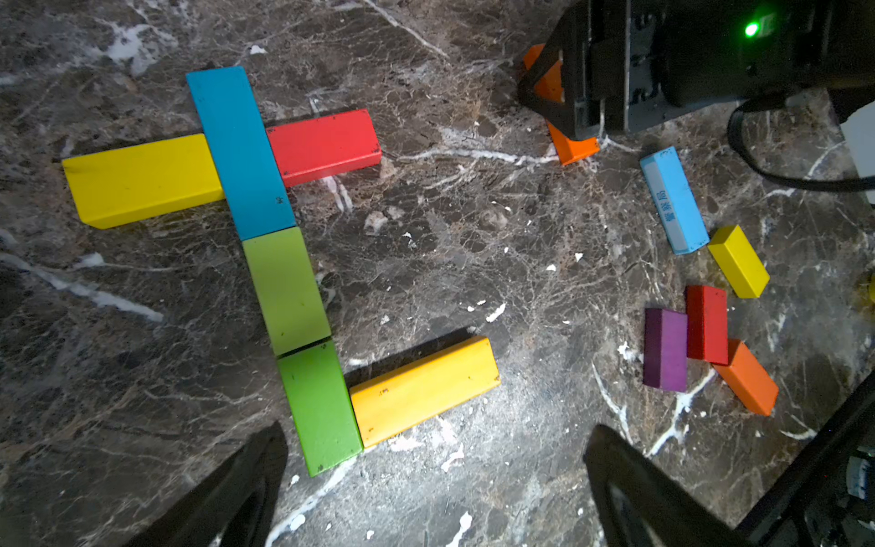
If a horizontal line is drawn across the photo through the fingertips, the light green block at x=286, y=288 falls above it.
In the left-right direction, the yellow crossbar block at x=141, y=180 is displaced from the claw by 14.3 cm left.
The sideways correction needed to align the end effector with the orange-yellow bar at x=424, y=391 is 0.3 cm left.
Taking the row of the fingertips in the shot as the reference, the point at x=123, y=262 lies above it.
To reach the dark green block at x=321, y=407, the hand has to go left.
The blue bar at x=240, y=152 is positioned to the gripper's left.
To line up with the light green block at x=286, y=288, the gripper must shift left.
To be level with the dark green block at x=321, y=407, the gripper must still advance 5.2 cm.
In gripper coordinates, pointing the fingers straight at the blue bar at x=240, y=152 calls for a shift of 10.2 cm left and 6.4 cm up.
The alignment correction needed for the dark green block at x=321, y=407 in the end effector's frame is 5.8 cm left and 4.9 cm down.
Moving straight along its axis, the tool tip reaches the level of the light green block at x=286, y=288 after 8.0 cm.
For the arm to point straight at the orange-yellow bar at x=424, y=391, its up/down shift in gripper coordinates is 5.6 cm down.
